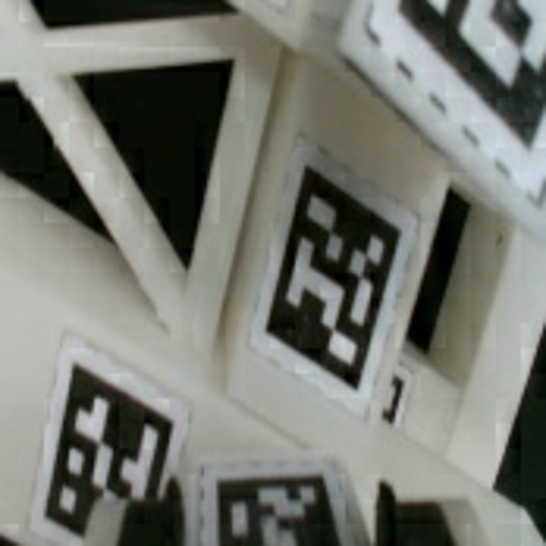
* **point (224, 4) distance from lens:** 180 millimeters
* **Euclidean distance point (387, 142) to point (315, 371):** 28 millimeters
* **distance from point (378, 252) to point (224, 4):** 106 millimeters
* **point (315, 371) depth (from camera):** 98 millimeters
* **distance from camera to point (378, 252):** 96 millimeters
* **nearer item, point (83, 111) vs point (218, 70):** point (83, 111)
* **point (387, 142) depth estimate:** 92 millimeters
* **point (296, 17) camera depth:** 86 millimeters
